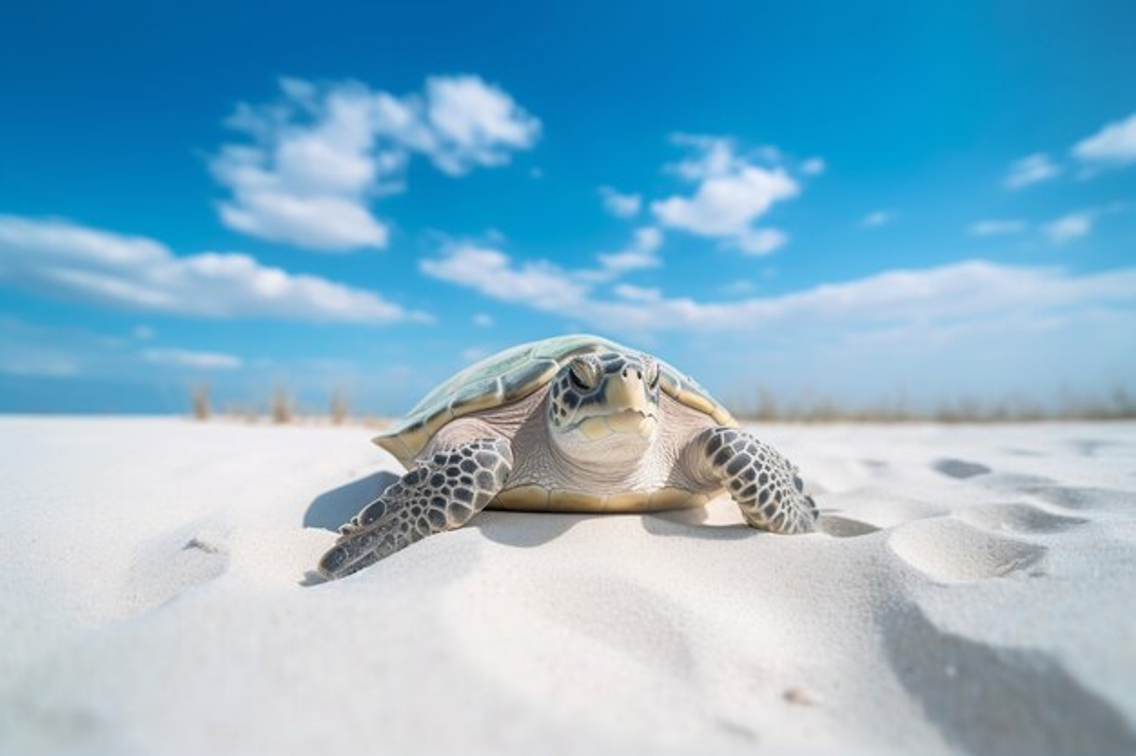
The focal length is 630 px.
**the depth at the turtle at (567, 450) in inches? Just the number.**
39.8

